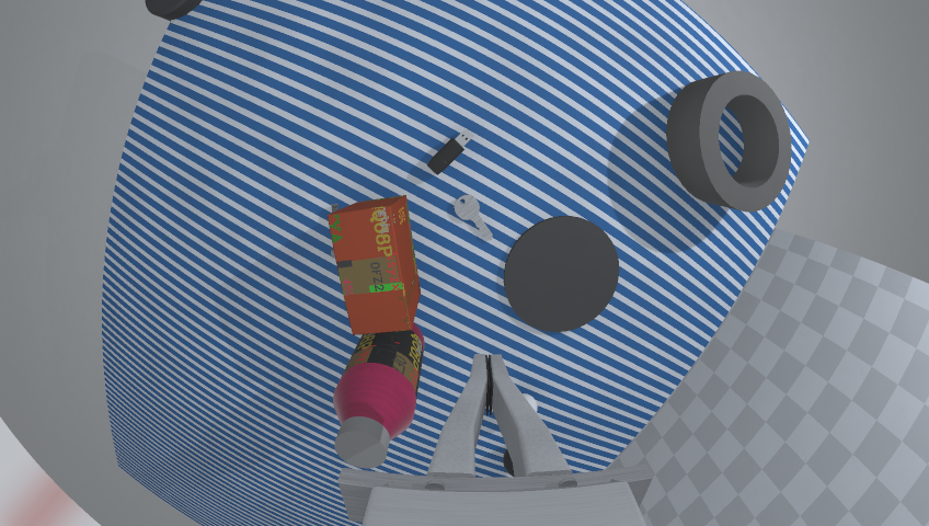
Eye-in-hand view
- Camera distance of the plug at (x=449, y=152) in cm?
- 25.3 cm
- Find the offset of the box at (x=376, y=264) from the fingertip point, expressed in the gripper frame. (Unit: cm)
- Left by 6.3 cm, up by 3.1 cm, forward by 6.4 cm
- Does the ray from the fingers go within 2 cm of the key at (x=471, y=214)? True or false?
- False
- Estimate the left/right move needed to align the gripper with the roll of tape at (x=702, y=145). (Unit: cm)
- Right by 16.3 cm
- pointing line of jaws within 3 cm of the bottle at (x=377, y=395)
True or false?
- False
- Give the sideways, vertical and forward/back distances from the fingertips to the coaster at (x=561, y=273). (Unit: cm)
- Right by 6.7 cm, up by 0.6 cm, forward by 13.5 cm
